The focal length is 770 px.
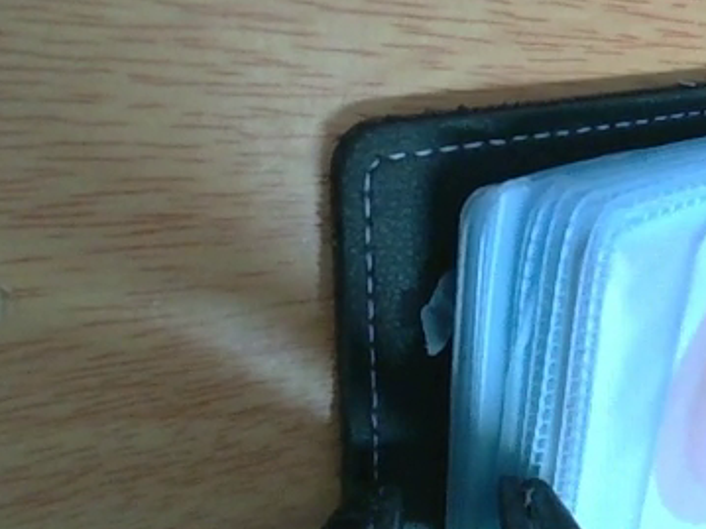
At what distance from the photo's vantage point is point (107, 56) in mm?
66

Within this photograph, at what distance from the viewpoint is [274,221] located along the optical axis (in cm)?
7.8

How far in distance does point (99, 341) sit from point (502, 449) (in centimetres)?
4.6

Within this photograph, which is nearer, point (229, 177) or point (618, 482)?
point (229, 177)

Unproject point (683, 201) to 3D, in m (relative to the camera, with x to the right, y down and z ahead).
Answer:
(0.036, -0.007, 0.081)

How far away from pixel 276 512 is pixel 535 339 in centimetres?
3.8

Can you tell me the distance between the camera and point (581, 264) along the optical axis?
0.078 m

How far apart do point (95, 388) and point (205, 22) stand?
36mm

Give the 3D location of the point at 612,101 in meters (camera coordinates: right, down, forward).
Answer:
(0.030, -0.019, 0.086)

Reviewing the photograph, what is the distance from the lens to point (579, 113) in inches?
3.32

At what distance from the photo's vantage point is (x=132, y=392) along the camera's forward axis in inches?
3.13

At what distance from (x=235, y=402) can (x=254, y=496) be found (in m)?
0.014

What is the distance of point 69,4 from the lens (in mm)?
63

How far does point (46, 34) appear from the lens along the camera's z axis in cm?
6.4

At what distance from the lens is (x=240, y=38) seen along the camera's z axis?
7.0 centimetres

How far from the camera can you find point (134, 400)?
0.080 metres

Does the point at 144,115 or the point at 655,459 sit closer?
the point at 144,115

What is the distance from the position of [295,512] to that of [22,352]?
1.51 inches

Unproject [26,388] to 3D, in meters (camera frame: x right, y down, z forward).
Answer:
(-0.030, 0.011, 0.075)

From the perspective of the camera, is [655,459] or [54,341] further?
[655,459]
